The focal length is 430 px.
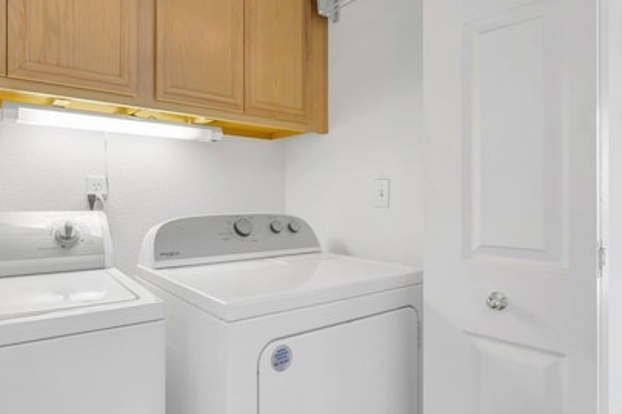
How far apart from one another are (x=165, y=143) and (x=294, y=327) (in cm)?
116

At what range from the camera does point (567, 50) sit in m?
1.12

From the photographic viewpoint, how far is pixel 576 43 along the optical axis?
43.6 inches

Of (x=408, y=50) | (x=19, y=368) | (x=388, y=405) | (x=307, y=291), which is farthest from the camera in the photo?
(x=408, y=50)

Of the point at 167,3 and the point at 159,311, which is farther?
the point at 167,3

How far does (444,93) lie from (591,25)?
1.29 ft

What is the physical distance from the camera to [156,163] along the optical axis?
1914mm

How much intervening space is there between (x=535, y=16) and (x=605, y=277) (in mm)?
702

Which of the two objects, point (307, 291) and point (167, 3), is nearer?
point (307, 291)

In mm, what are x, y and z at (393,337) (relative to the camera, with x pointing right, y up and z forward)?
(260, -421, 1454)

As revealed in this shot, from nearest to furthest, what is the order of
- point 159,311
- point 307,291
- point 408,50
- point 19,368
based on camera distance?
point 19,368 → point 159,311 → point 307,291 → point 408,50

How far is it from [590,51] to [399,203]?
89cm

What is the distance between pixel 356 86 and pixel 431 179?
2.57 feet

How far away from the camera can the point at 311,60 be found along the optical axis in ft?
6.83

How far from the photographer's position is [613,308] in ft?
7.97

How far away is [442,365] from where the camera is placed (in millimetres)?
1398

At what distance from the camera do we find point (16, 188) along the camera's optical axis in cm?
154

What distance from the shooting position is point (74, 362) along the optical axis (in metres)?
0.91

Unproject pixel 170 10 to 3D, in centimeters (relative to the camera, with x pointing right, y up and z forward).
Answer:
(-53, 74, 157)

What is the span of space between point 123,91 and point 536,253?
4.55 ft

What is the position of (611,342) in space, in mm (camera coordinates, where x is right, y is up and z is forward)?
(1572, -707, 2450)

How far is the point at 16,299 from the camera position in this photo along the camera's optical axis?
1.00 m

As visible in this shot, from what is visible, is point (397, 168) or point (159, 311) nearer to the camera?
point (159, 311)
